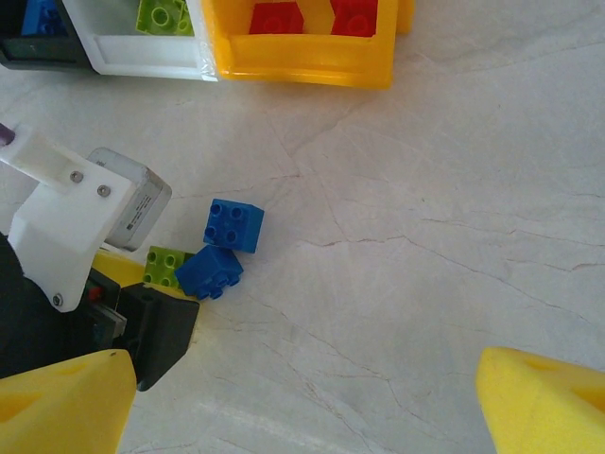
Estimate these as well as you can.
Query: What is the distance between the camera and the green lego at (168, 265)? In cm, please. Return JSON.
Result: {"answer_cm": 26}
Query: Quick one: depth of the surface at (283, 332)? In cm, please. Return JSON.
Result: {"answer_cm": 25}
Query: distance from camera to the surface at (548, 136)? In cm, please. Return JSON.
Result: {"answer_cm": 21}
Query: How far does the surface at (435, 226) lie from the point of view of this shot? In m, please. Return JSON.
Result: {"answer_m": 0.22}
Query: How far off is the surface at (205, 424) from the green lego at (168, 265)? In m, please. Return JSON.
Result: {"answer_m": 0.11}
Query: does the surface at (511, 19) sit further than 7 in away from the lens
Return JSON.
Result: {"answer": true}
